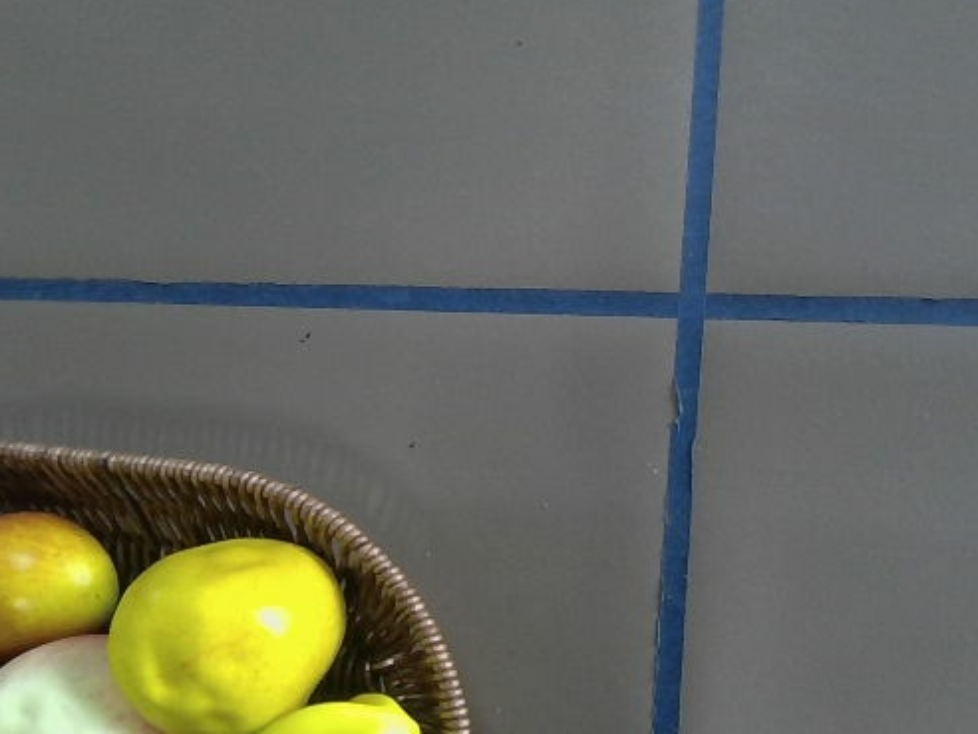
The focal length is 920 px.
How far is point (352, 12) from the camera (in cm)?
38.8
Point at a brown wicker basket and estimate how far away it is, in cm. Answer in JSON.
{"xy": [150, 508], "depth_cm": 35.7}
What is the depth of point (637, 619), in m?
0.353
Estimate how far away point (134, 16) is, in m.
0.406
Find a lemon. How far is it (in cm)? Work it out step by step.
Location: (225, 635)
Edge pixels: (171, 555), (286, 710)
Span in the image = √((286 − 171)² + (710 − 555)²) = 193 px
True span ≈ 6.5 cm
Distance = focal length × true span / span in the image = 920 × 6.5 / 193 = 31.0 cm
